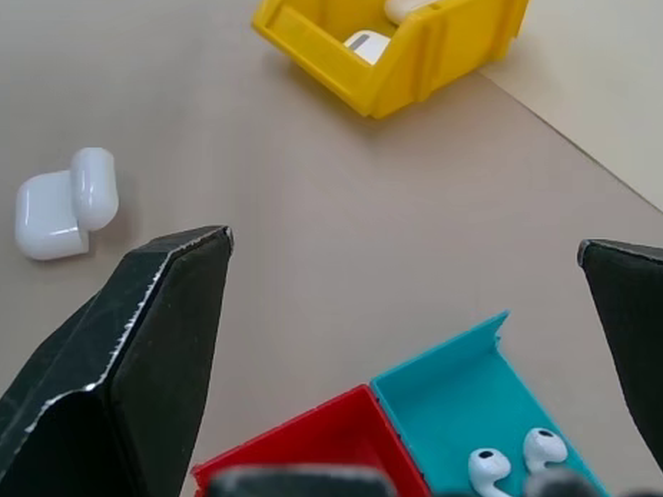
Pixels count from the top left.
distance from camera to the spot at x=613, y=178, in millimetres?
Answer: 331 millimetres.
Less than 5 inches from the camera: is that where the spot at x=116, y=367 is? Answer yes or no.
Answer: Yes.
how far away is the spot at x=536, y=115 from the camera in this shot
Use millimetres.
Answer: 362 millimetres.
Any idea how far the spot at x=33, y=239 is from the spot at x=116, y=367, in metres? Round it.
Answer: 0.24 metres.
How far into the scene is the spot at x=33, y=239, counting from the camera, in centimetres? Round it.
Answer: 27 centimetres.
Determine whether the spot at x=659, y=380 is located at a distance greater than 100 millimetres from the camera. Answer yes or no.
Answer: No.
